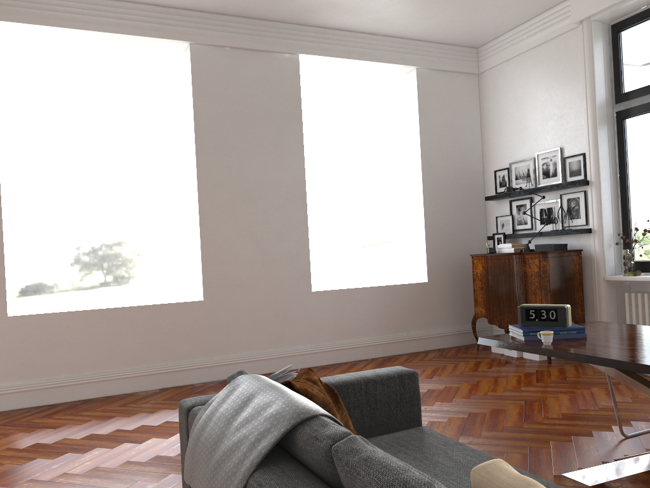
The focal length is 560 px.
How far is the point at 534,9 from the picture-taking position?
256 inches

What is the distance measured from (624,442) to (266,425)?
110 inches

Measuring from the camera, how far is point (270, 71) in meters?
6.45

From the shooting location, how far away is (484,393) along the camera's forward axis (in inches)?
195

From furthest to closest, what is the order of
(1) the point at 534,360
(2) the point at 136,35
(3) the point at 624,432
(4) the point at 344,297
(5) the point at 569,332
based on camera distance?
(4) the point at 344,297 > (1) the point at 534,360 > (2) the point at 136,35 > (3) the point at 624,432 > (5) the point at 569,332

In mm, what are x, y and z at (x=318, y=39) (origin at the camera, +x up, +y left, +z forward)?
(2560, 79, 6658)

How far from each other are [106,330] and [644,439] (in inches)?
186

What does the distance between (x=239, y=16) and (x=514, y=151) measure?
373cm

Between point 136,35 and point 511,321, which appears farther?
point 511,321

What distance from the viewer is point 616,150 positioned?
6156 mm

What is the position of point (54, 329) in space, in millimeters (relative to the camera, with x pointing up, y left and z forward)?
(-709, 2627, 5462)

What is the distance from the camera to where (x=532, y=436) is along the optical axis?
12.4 feet

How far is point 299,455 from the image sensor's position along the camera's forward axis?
1738 mm

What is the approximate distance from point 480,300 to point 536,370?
1.38 m

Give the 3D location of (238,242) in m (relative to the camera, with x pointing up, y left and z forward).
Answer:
(0.15, 0.96, 6.25)

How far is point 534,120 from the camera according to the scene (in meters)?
6.84

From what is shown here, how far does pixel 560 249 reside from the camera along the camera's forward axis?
625cm

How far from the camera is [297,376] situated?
2.72 metres

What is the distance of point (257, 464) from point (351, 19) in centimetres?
589

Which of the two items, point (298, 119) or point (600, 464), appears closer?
point (600, 464)

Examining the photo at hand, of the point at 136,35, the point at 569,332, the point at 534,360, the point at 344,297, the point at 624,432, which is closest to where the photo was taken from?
the point at 569,332

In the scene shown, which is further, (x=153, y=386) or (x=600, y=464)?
(x=153, y=386)

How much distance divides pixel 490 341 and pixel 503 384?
7.41 ft
